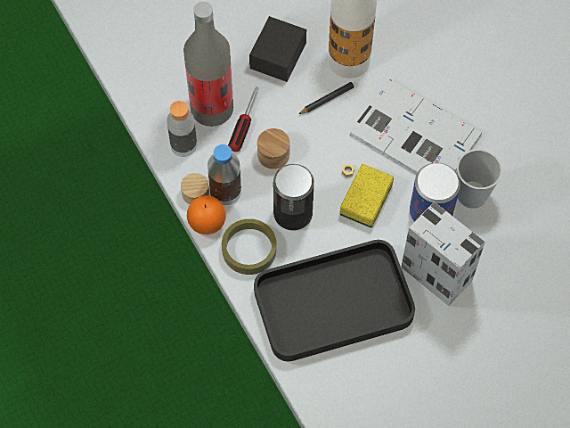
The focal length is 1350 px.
- Less than 4 m from the camera: is that where the point at <469, 266> is? Return JSON.
- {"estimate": true}
- Is the bottle near <224, 175> more than 1.3 m from where the picture was taken? Return JSON.
- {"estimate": true}
- What's the distance to the cylinder near <273, 148> from the camera position? Measure in m. Return JSON.
- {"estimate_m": 2.29}
- need distance the cylinder near <273, 148> to the marker near <327, 98>
Measure in m. Return JSON.
- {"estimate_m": 0.15}
- Depth reading at the point at <340, 13>? Measure in m. Return JSON.
- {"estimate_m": 2.24}
- how about the cup near <477, 176>, is it farther than 0.9 m from the camera
Return JSON.
- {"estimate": true}
- Estimate how far from the lens the point at <343, 218> is. Measure in m. Return JSON.
- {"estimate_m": 2.28}
- Out of the point at <414, 305> and the point at <167, 209>, which one is the farther away? Return JSON.
- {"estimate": "point at <167, 209>"}
